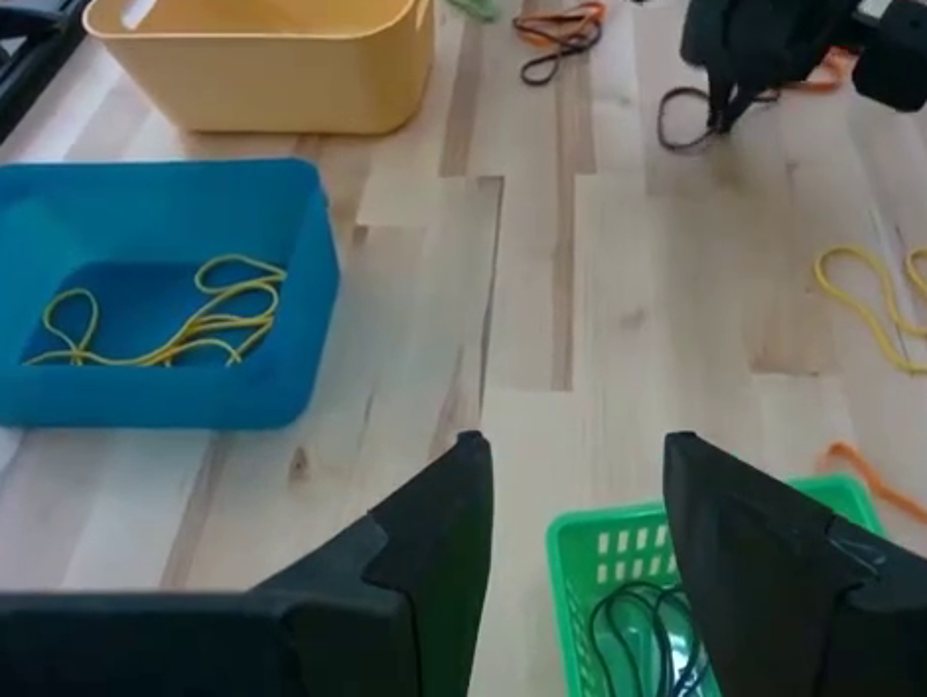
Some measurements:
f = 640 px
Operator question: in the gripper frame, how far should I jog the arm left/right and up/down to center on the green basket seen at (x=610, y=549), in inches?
Move the gripper 0.9 in right and 3.7 in down.

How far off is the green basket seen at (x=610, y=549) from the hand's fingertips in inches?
Looks like 5.5 in.

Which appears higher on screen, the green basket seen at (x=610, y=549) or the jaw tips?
The jaw tips are higher in the shot.

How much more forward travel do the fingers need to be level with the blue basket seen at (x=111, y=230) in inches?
About 10.2 in along the axis.

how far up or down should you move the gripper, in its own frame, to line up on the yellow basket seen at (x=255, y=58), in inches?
Move the gripper 3.5 in up.

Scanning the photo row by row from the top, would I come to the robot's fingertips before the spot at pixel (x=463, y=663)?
Yes.

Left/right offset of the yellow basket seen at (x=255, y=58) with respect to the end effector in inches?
Probably 6.6 in left.

